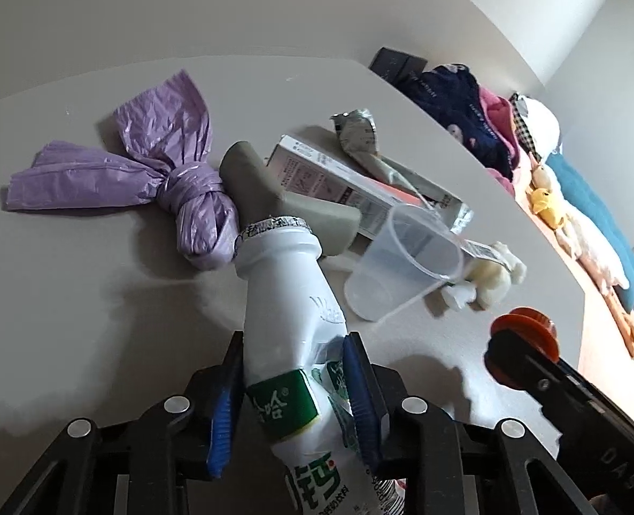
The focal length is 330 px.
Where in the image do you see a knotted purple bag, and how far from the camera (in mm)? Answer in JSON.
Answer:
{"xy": [167, 180], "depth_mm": 153}

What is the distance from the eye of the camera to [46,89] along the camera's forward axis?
0.598ft

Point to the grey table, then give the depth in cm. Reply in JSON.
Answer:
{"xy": [28, 303], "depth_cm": 10.6}

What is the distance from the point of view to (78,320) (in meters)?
0.11

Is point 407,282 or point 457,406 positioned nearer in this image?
point 407,282

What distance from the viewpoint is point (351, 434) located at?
0.09 meters

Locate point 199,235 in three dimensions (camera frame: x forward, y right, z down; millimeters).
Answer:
(140, -52, -10)

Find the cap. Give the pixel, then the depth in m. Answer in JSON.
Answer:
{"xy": [523, 332], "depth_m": 0.142}

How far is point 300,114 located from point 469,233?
0.615 ft

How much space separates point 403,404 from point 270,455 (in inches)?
2.88

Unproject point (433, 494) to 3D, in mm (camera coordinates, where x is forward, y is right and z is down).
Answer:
(48, 23, 45)

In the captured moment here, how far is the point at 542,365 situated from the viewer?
4.65 inches

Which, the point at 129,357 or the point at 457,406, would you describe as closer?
the point at 129,357

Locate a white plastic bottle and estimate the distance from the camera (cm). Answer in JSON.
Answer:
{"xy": [286, 303], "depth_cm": 10.0}

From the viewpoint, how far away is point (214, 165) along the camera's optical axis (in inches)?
7.90

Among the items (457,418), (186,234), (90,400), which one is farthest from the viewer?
(457,418)

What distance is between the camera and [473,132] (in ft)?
1.73

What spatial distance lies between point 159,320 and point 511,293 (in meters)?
0.27

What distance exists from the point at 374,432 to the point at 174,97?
225 mm

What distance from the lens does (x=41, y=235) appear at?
4.93 inches

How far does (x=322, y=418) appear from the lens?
0.08 m
